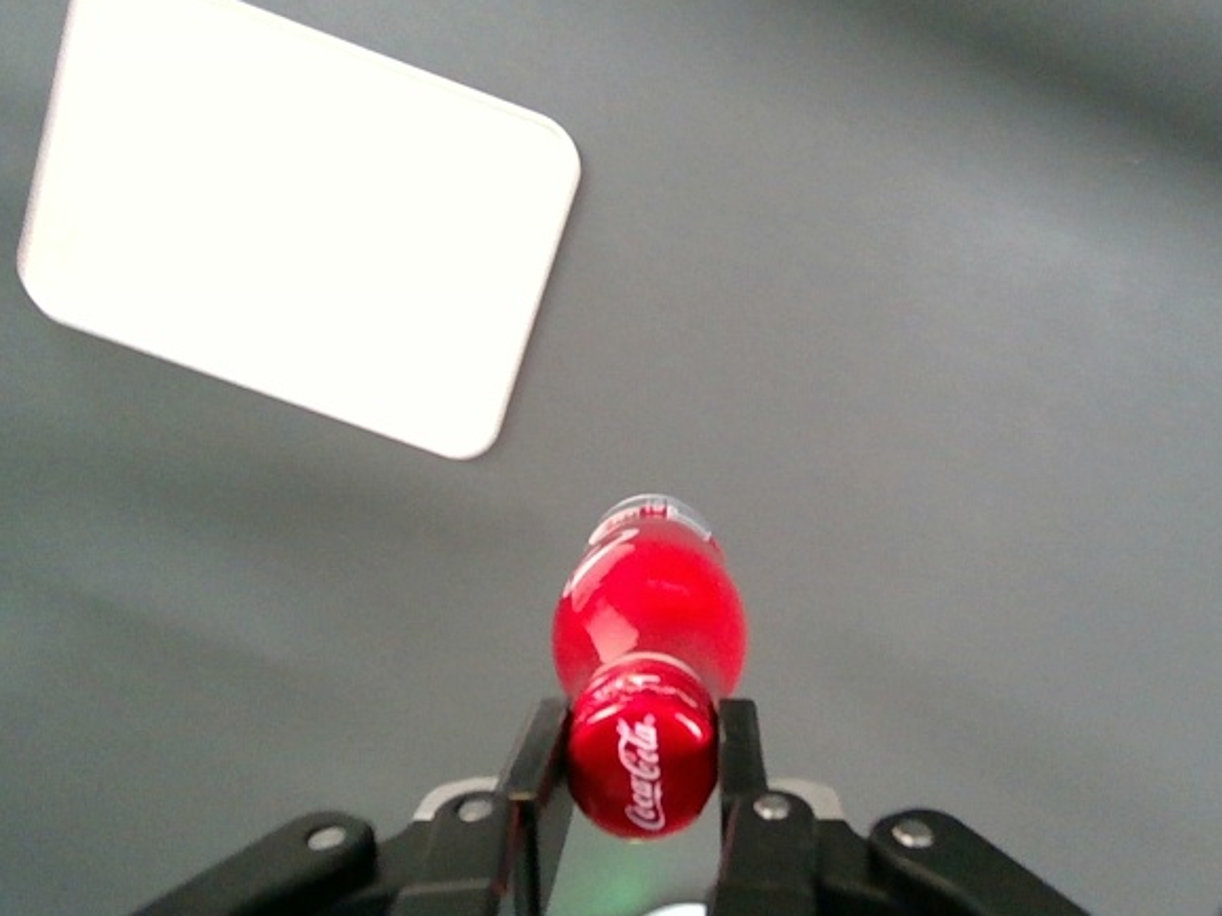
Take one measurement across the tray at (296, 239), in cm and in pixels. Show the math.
True size ≈ 37.2 cm
Opposite edges: (45, 124), (541, 297)
Size in the image = sqrt((541 - 45)^2 + (297 - 124)^2) = 525 px
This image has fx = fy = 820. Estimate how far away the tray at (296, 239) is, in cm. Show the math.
Distance from the camera = focal length * true size / size in the image = 820 * 37.2 / 525 = 58.1 cm
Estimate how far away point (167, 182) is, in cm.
58.5
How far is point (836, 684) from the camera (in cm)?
66.5
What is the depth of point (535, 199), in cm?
58.7
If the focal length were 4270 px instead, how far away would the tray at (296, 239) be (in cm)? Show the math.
Distance from the camera = focal length * true size / size in the image = 4270 * 37.2 / 525 = 302.6 cm
